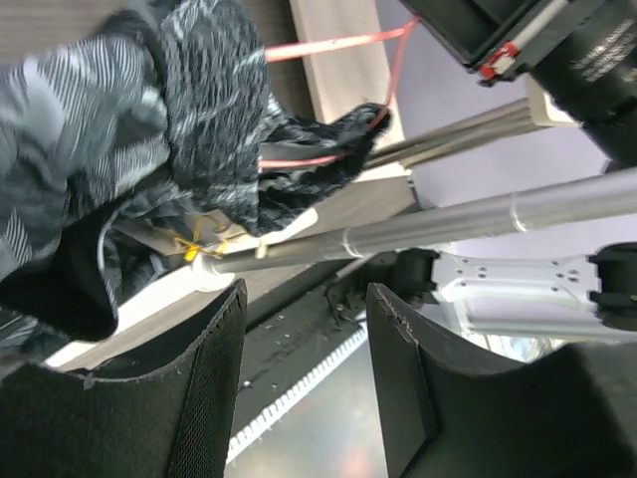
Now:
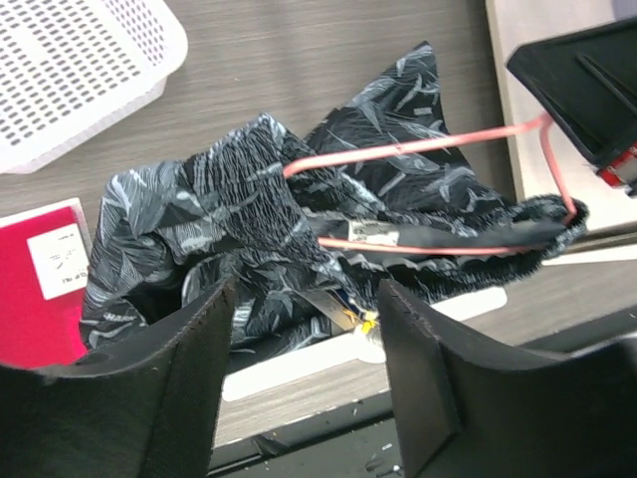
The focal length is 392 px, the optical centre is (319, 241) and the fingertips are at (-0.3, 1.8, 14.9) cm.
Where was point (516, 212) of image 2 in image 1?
[353, 120]
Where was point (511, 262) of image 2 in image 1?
[338, 168]
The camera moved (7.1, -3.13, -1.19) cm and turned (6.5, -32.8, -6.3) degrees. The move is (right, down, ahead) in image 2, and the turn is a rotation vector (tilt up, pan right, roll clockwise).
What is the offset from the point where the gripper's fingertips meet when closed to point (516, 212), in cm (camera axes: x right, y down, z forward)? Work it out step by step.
Match in image 1: (353, 120)
Lens distortion: small
Without the rotation = (353, 120) rotated by (-6.5, 32.8, 6.3) degrees = (632, 163)
Disparity in x = 632 - 516 = 116 px
Pixels from centre = 632 - 319 = 313 px
Depth = (focal length * move right - pixels from centre * move ahead) / disparity = (392 * 7.1 - 313 * (-1.19)) / 116 = (2783.2 - (-372.47)) / 116 = 3155.67 / 116 = 27.2 cm
Right of the camera = (x - centre x) * depth / focal length = (516 - 319) * 27.2 / 392 = 13.7 cm
Down from the camera = (y - centre y) * depth / focal length = (212 - 241) * 27.2 / 392 = -2.0 cm
Offset = (right, down, depth) - fingertips = (13.7, -2.0, 27.2) - (-0.3, 1.8, 14.9) = (14.0, -3.8, 12.3) cm
Between the fingers? no
